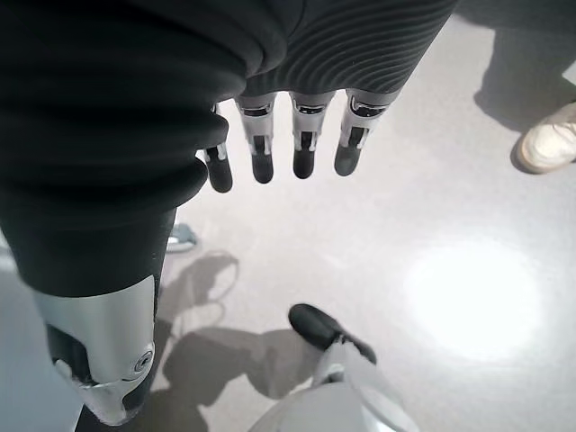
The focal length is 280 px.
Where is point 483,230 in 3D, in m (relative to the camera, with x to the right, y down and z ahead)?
(0.393, 0.021, 0.544)

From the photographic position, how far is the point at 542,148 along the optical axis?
50.9 cm

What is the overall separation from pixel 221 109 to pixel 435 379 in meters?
0.810

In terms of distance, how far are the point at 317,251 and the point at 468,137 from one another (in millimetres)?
409

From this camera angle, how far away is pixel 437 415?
1.626 ft

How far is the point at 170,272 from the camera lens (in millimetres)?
699

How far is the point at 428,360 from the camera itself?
518 mm

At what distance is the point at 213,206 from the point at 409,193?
1.533 ft

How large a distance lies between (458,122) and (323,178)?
1.038 ft

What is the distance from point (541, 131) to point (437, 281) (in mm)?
342

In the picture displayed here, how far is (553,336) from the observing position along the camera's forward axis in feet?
1.563

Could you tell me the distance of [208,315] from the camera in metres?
0.650

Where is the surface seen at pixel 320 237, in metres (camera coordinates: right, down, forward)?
(0.083, 0.040, 0.627)

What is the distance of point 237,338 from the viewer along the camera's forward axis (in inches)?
24.48

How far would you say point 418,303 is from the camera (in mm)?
544

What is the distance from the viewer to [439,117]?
0.621m

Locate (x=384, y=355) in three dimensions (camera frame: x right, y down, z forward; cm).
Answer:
(19.5, 26.2, 53.9)

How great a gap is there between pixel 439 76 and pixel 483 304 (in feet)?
1.675
